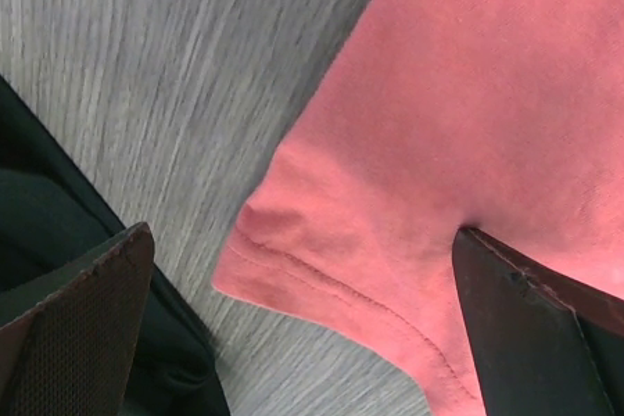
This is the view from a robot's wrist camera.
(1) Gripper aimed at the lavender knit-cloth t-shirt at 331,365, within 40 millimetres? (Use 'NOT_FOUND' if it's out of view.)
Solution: NOT_FOUND
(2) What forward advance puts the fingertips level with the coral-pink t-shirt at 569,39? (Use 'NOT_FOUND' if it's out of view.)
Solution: It's 11 millimetres.
